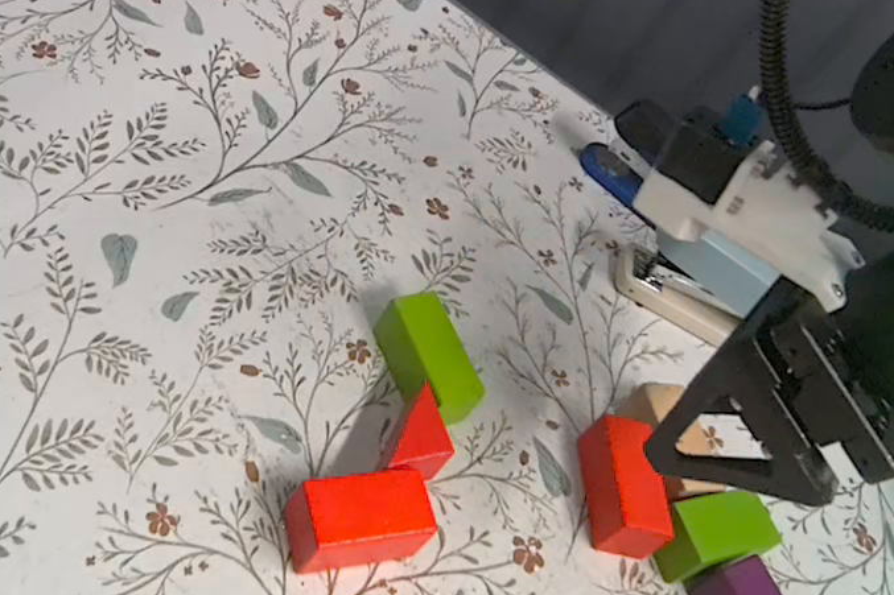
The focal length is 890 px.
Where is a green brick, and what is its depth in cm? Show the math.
Pixel: (420, 342)
Endpoints: (397, 299), (457, 420)
Size in the image = √((457 − 397)² + (420 − 299)²) = 135 px
Actual size ≈ 6.5 cm
Distance from the camera = focal length × actual size ÷ size in the image = 890 × 6.5 ÷ 135 = 42.9 cm
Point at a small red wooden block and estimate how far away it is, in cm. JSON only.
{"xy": [623, 490], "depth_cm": 44.2}
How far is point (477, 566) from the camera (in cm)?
41.9
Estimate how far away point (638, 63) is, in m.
0.752
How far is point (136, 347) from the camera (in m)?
0.423
